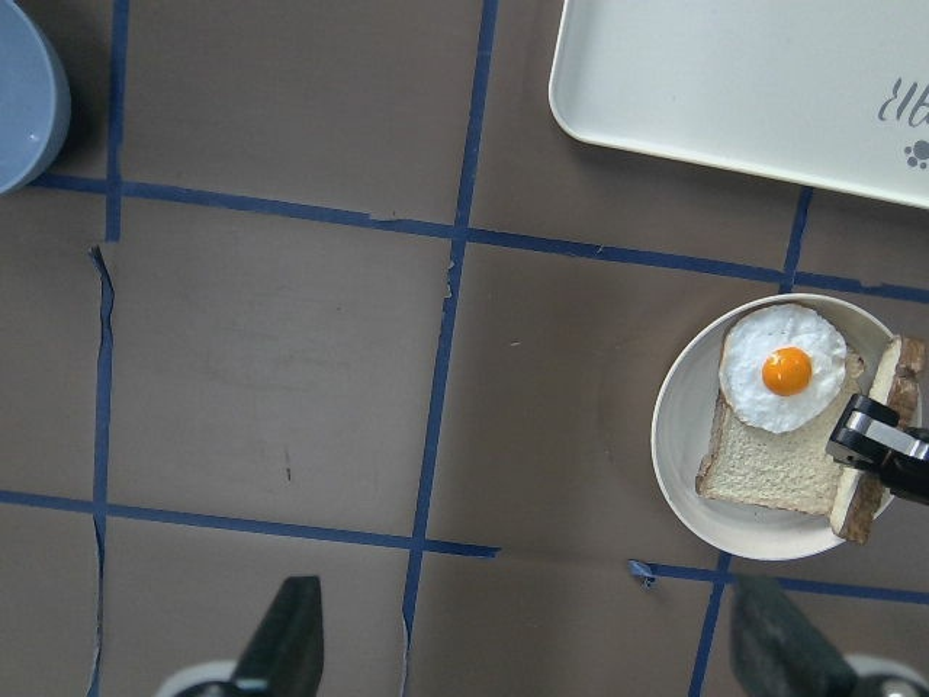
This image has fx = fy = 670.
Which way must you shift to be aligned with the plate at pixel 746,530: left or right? Right
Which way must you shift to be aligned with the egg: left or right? Right
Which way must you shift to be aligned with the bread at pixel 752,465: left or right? Right
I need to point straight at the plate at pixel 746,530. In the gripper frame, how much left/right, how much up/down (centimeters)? Right: 20 centimeters, down: 12 centimeters
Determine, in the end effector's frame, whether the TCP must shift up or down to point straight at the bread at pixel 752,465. Down
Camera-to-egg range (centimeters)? Roughly 46 centimeters
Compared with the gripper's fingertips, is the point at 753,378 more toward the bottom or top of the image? Top
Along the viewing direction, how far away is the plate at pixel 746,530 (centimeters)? Roughly 51 centimeters
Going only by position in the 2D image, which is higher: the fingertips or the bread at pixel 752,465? The bread at pixel 752,465
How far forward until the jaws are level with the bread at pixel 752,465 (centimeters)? Roughly 33 centimeters
